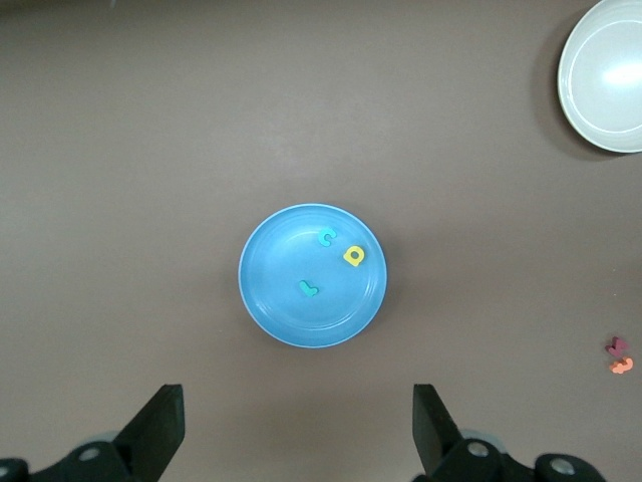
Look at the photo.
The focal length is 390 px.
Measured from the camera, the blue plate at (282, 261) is 21.0 in away.
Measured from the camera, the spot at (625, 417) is 23.0 in away.
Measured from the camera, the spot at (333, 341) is 21.1 in away.
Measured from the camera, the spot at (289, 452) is 23.0 in away.
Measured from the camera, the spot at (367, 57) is 19.8 in away.
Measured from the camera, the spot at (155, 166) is 20.4 in away.
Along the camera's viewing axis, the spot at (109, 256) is 21.1 in out.
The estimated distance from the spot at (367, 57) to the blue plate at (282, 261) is 11.4 in.
